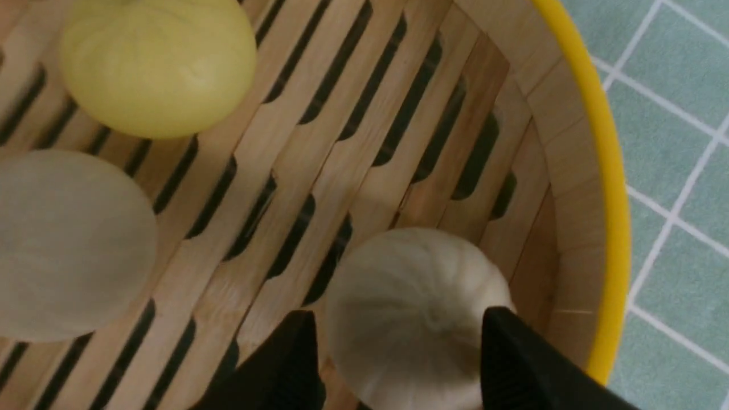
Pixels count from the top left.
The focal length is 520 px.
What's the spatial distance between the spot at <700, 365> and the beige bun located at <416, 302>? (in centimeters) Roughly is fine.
Around 15 cm, point to point.
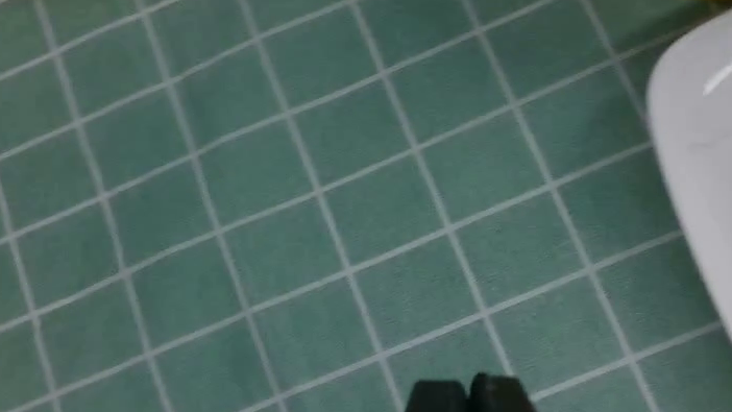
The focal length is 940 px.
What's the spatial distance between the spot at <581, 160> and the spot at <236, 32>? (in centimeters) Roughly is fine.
Around 17 cm, point to point.
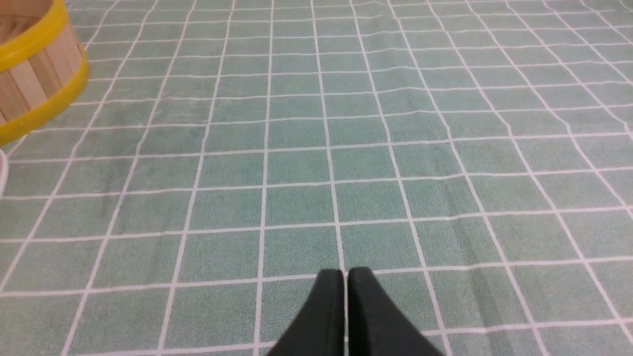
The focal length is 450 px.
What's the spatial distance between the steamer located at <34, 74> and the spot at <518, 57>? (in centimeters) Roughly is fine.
Around 44 cm, point to point.
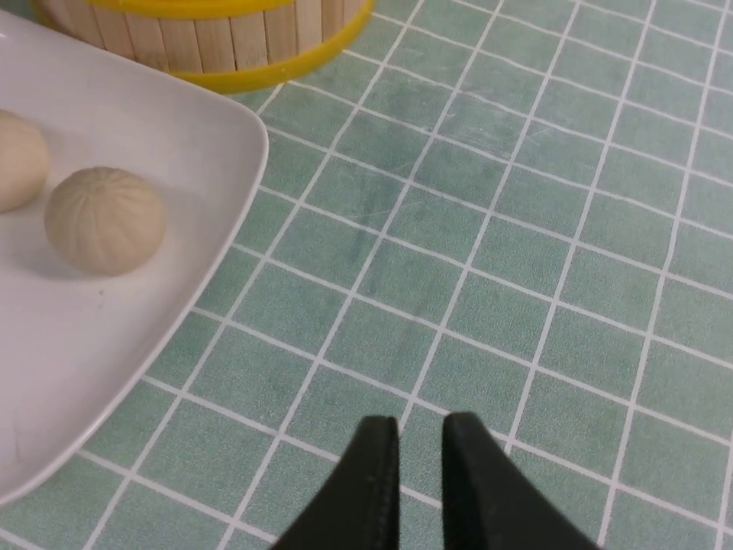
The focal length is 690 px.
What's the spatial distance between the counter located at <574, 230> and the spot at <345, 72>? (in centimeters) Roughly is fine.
Around 18 cm, point to point.
